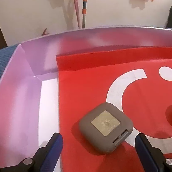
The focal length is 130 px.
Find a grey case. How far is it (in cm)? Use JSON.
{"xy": [105, 127], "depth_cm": 13.0}
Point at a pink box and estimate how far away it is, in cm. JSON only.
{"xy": [15, 98], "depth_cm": 13.2}
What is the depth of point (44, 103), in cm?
17.1
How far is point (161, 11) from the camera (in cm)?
105.7
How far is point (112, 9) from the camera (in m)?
1.010
